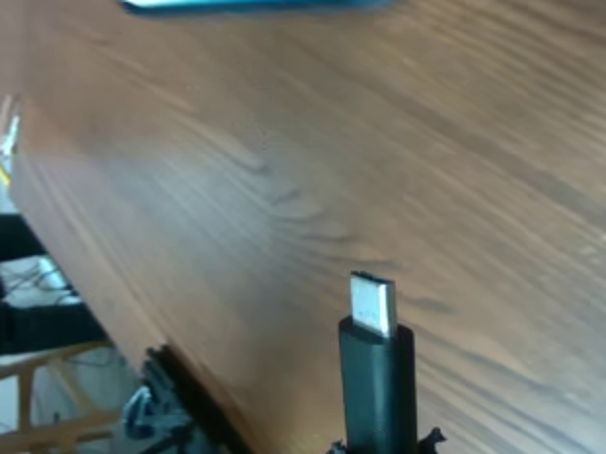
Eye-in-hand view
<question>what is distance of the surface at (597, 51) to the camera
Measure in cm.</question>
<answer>28.0 centimetres.</answer>
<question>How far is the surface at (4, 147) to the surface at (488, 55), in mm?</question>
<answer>704 millimetres.</answer>
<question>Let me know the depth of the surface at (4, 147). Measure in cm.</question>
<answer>85.4 centimetres.</answer>
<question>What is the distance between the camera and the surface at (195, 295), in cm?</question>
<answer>55.0 centimetres.</answer>
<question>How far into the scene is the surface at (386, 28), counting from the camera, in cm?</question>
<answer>37.8 centimetres.</answer>
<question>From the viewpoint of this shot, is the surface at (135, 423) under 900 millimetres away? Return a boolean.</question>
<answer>True</answer>
